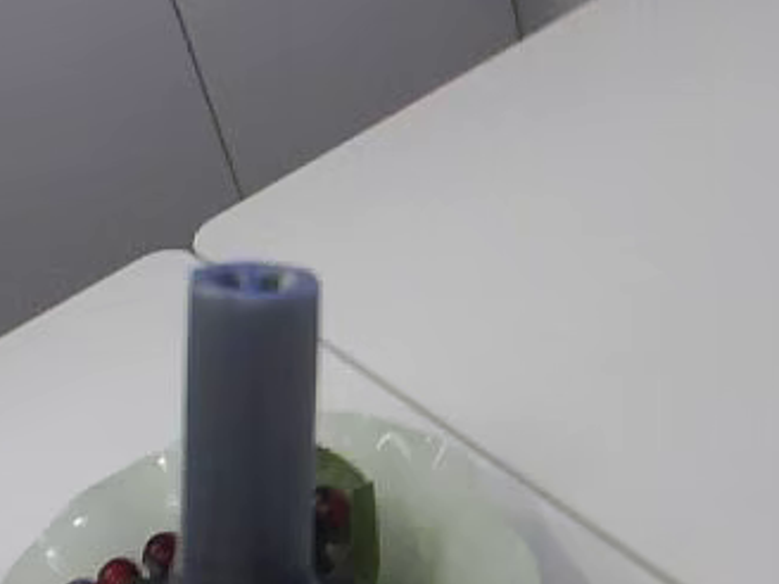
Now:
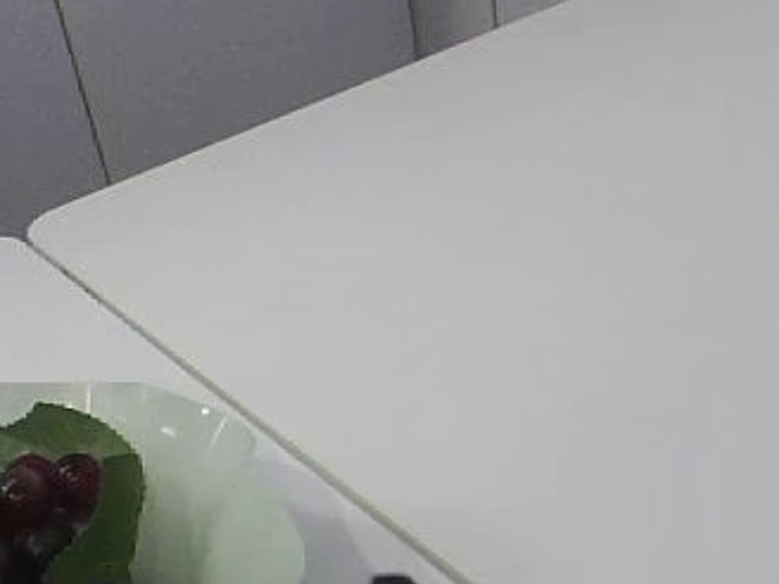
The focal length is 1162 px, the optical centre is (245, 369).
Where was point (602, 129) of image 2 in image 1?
[731, 103]
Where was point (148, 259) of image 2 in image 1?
[311, 266]
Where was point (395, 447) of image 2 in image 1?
[581, 446]
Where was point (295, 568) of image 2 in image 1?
[533, 581]
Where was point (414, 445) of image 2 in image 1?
[598, 443]
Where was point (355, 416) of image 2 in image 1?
[538, 417]
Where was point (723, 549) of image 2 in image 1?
out of view
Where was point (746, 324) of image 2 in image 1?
out of view
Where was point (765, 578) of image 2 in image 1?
out of view
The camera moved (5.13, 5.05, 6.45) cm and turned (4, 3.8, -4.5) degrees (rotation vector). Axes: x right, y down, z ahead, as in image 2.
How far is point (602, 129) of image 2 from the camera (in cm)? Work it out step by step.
Match in image 1: (731, 103)
Lens distortion: small
Without the rotation = (731, 103) rotated by (-4, -3.8, 4.5) degrees = (653, 227)
Parallax in y = 227 − 129 = 98 px
Pixels from centre = 227 − 369 = -142 px
Depth = (focal length × move down − pixels from centre × move ahead) ÷ parallax = (1162 × 5.05 − (-142) × 6.45) ÷ 98 = (5868.1 − (-915.9)) ÷ 98 = 6784 ÷ 98 = 69.2 cm
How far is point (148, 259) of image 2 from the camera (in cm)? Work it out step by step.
Match in image 1: (311, 266)
Lens distortion: small
Without the rotation = (311, 266) rotated by (-4, -3.8, 4.5) degrees = (238, 350)
Parallax in y = 350 − 259 = 91 px
Pixels from centre = 350 − 369 = -19 px
Depth = (focal length × move down − pixels from centre × move ahead) ÷ parallax = (1162 × 5.05 − (-19) × 6.45) ÷ 91 = (5868.1 − (-122.55)) ÷ 91 = 5990.65 ÷ 91 = 65.8 cm
